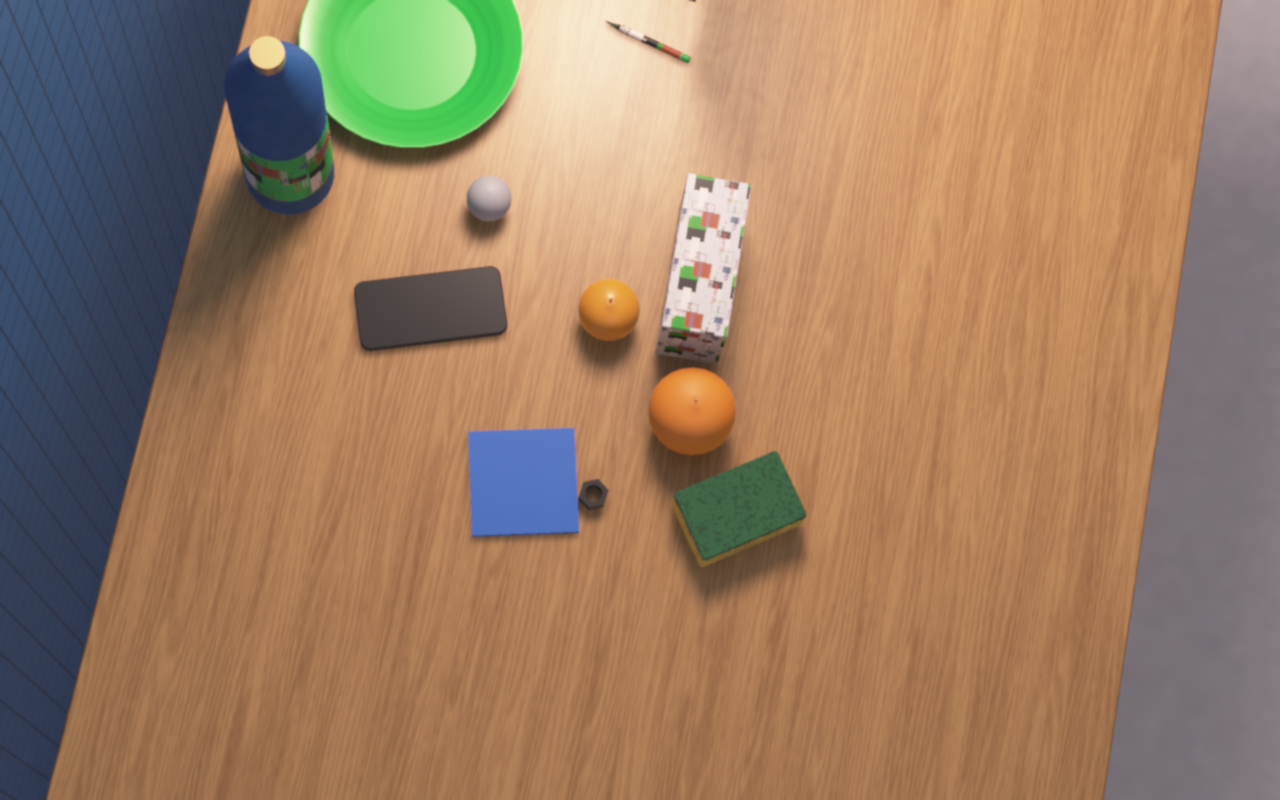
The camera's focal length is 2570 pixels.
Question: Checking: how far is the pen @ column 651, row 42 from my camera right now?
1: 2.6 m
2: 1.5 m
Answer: 1

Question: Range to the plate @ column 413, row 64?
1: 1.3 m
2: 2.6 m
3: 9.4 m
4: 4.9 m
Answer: 2

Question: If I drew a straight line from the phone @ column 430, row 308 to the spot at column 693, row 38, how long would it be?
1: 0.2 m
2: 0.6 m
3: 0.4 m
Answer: 3

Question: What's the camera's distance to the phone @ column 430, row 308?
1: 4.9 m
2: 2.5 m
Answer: 2

